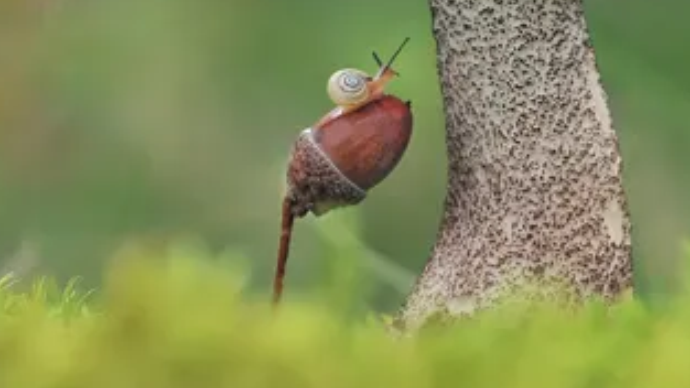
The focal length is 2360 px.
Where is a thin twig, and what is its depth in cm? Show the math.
Position in the image: (283, 248)
Opposite edges: (276, 305), (289, 195)
Size in the image = sqrt((289 - 276)^2 + (305 - 195)^2) = 111 px
True size: about 2.2 cm
Depth = focal length * true size / size in the image = 2360 * 2.2 / 111 = 46.8 cm
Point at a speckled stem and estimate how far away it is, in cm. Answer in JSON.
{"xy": [519, 113], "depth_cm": 47.9}
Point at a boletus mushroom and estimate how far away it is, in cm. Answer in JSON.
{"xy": [503, 3], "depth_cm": 48.1}
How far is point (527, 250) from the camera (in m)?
0.47
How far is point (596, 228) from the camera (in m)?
0.48
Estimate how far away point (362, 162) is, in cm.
46.4
